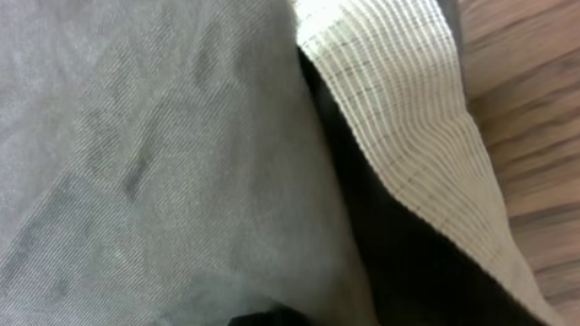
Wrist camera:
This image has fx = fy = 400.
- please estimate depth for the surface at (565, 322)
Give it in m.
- 0.084 m.
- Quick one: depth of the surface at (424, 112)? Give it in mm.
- 77 mm.
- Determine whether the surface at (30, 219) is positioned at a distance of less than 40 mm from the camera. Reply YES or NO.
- NO.
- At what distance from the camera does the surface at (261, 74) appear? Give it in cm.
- 8.4 cm.
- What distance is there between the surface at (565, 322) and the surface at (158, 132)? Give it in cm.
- 9.7 cm.
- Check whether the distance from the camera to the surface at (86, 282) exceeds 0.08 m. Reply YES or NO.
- YES.
